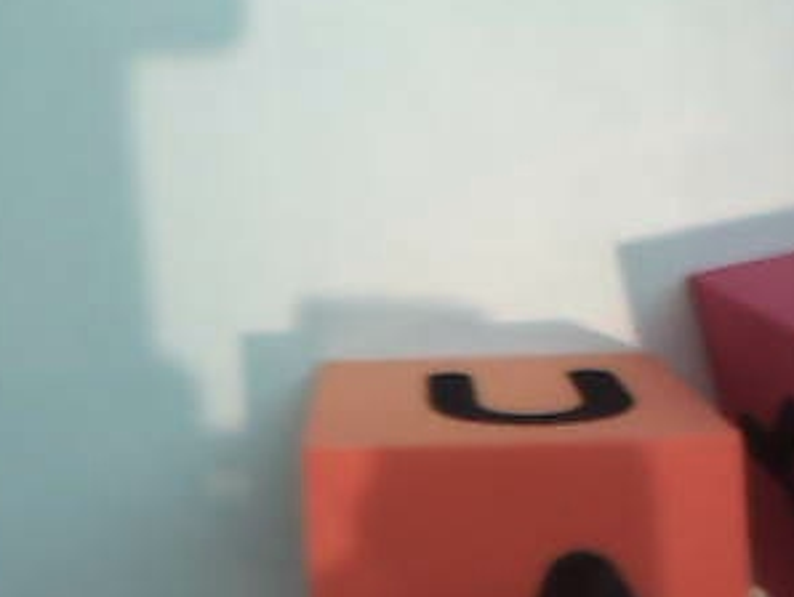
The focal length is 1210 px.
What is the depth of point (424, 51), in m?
0.191
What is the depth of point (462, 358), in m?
0.191
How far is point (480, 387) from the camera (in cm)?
17.1
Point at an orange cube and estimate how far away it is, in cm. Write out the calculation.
Location: (456, 473)
Edge pixels: (311, 571), (747, 556)
Span in pixels = sqrt((747 - 311)^2 + (571 - 556)^2) = 436 px
Actual span: about 5.0 cm
Distance from the camera = focal length * actual span / span in pixels = 1210 * 5.0 / 436 = 13.9 cm
